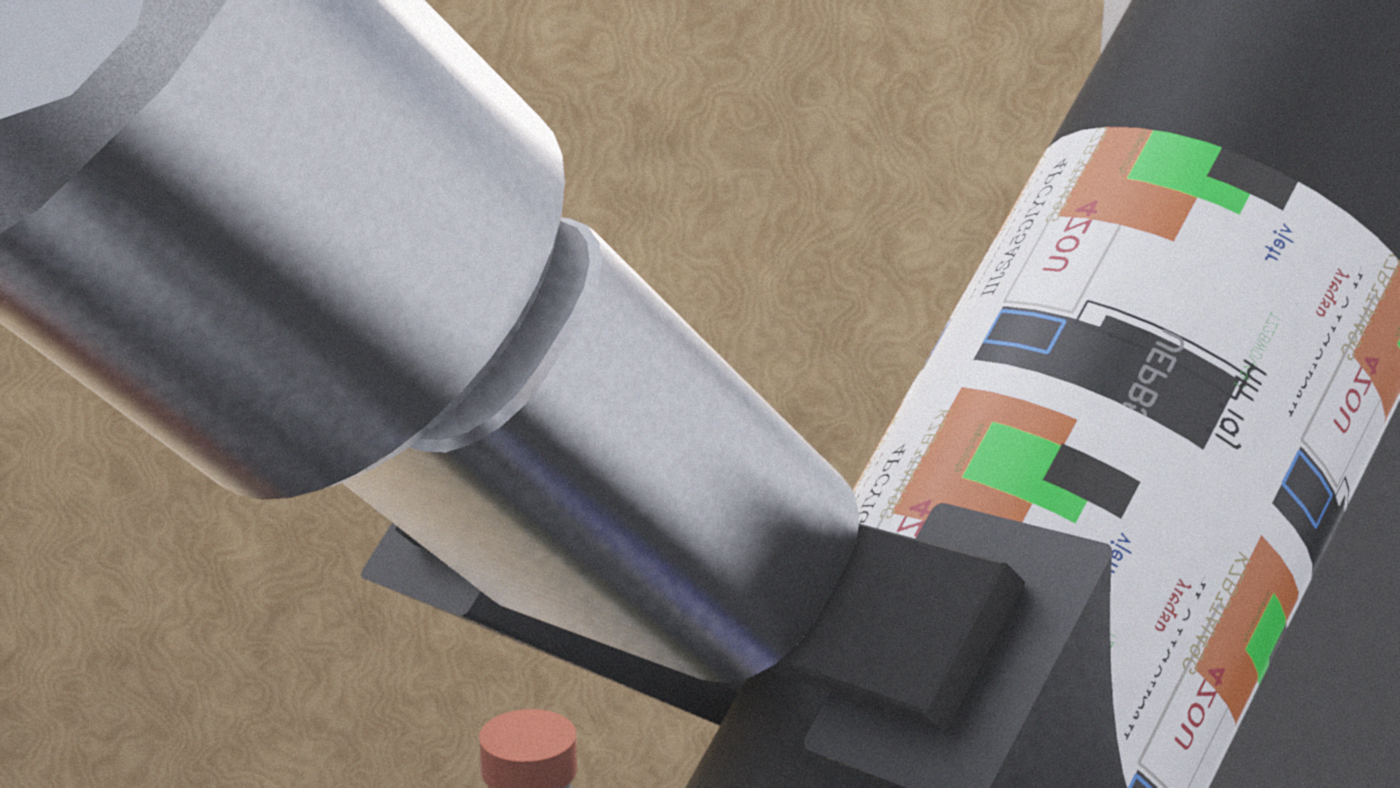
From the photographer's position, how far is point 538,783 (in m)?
0.673

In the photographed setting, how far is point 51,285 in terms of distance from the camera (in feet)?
0.772

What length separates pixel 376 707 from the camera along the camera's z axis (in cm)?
110.3

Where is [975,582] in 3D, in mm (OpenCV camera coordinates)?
(35, 24, 279)

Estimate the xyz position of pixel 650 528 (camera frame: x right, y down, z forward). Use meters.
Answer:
(-0.006, 0.017, 0.270)

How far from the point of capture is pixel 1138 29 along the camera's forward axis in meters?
0.393

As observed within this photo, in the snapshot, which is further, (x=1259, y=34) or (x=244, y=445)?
(x=1259, y=34)

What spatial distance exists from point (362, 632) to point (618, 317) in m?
0.849

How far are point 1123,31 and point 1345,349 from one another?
2.95 inches

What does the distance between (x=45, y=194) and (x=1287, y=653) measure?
2.853m

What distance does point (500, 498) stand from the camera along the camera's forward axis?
0.867ft

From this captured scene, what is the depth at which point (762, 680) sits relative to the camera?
1.179 feet

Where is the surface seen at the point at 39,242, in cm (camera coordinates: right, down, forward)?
(-6.9, -1.6, 23.0)

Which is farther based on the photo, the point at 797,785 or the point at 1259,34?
the point at 1259,34

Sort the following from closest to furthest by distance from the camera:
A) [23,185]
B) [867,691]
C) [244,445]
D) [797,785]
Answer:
[23,185]
[244,445]
[867,691]
[797,785]

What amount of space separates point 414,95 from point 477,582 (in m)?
0.098

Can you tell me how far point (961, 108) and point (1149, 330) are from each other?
2.130ft

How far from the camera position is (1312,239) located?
1.186 ft

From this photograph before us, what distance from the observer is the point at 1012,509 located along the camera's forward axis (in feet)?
1.140

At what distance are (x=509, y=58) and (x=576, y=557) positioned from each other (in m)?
0.725

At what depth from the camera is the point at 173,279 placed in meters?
0.235

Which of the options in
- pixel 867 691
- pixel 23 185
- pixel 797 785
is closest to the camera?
pixel 23 185

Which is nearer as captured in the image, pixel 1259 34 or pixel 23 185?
pixel 23 185
